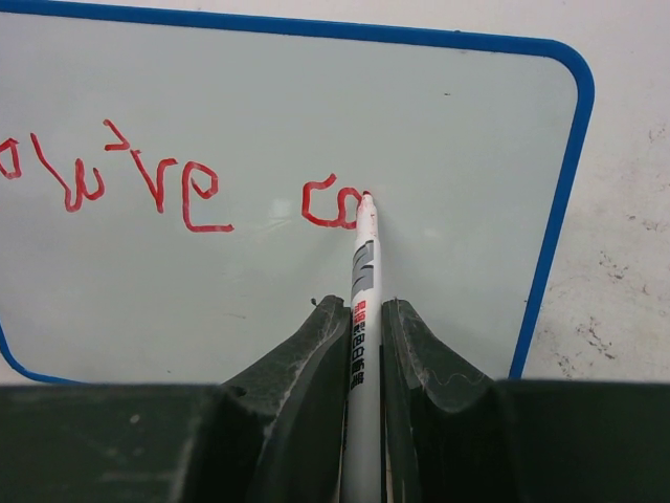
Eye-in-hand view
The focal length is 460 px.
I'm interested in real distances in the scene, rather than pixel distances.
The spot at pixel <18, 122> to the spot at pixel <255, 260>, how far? Approximately 5.0 in.
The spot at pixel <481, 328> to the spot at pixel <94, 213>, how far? Approximately 7.8 in.
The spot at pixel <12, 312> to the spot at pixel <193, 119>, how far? Approximately 6.9 in.
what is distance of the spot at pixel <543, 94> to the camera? Approximately 6.3 in.
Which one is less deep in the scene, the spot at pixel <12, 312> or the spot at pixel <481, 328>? The spot at pixel <481, 328>.
